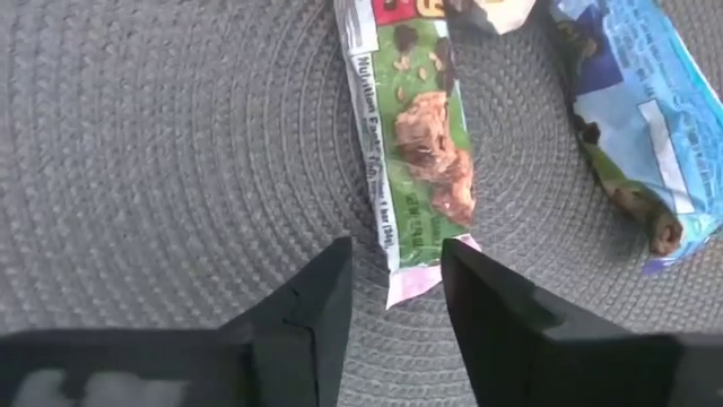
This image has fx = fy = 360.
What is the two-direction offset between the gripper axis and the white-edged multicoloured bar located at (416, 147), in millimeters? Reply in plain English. Aligning the claw with the white-edged multicoloured bar located at (416, 147) in the end effector's frame takes 6 mm to the right and 33 mm up.
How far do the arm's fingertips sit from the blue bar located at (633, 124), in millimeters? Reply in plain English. The blue bar located at (633, 124) lies roughly 99 mm from the fingertips.
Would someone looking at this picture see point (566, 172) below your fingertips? No.
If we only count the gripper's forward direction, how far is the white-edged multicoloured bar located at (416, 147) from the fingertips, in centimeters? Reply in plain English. The gripper's remaining advance to be level with the white-edged multicoloured bar located at (416, 147) is 1.2 cm.
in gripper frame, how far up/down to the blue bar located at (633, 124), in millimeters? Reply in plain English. For the arm to point straight at the blue bar located at (633, 124), its up/down shift in the tool frame is 37 mm up.
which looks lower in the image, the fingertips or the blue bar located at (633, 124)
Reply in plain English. In the image, the fingertips appear lower than the blue bar located at (633, 124).
